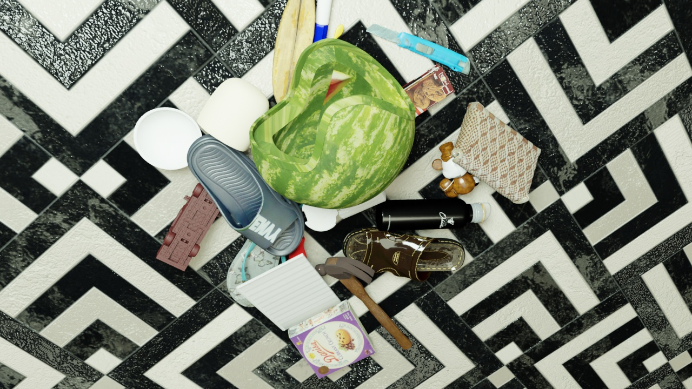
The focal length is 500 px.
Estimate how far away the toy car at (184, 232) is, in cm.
91.5
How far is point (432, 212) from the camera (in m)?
0.956
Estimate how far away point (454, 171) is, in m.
0.918
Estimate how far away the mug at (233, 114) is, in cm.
82.8
